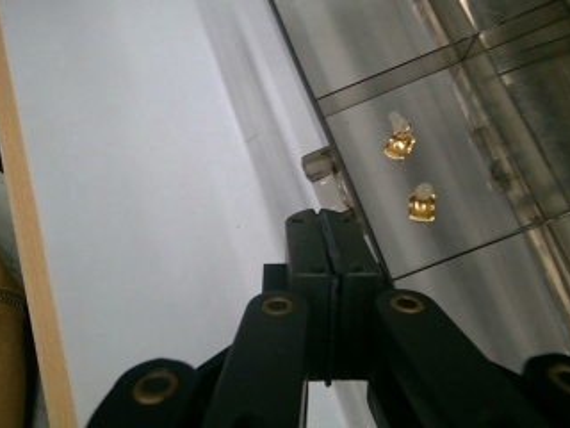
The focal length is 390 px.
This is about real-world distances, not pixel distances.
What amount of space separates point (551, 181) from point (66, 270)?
9.28 inches

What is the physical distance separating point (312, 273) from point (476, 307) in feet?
0.429

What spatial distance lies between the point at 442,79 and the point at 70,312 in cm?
21.7

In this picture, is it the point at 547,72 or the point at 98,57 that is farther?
the point at 98,57

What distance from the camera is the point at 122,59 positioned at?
0.688 ft

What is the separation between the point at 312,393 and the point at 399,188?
10.3 cm

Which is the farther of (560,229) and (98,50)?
(98,50)

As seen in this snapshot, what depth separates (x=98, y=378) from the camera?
18.0 cm

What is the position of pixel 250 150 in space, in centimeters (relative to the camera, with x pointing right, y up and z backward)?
(-1.7, 3.2, -19.5)

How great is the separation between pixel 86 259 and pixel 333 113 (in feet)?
0.470

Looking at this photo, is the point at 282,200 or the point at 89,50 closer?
the point at 282,200

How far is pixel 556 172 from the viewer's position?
0.179 m

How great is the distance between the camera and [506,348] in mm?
170

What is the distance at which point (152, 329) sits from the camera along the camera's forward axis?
7.17 inches

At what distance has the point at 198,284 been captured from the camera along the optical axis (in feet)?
0.605

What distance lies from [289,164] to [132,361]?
11.9 centimetres

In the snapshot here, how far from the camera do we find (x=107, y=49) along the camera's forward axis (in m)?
0.212

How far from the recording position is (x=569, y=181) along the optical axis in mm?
178

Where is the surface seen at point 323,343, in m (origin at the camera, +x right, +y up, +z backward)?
(0.008, -0.025, -0.076)

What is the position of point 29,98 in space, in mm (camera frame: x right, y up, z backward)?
(-140, 63, -209)

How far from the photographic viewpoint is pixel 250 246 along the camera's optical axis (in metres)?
0.186
